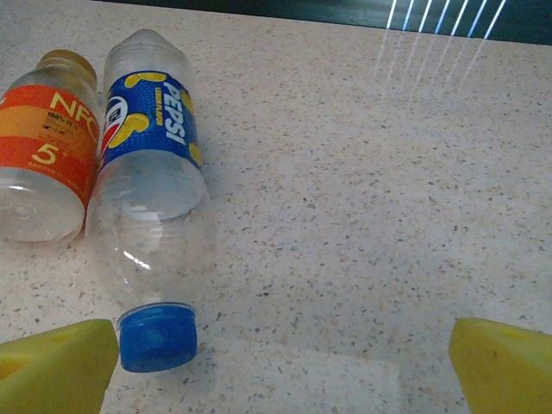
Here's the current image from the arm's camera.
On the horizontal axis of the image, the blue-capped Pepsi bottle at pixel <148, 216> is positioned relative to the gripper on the left.
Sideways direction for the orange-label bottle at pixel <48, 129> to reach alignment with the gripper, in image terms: right.
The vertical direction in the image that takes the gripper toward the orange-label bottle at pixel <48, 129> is up.
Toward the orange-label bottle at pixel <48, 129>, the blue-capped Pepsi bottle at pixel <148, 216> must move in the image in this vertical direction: up.
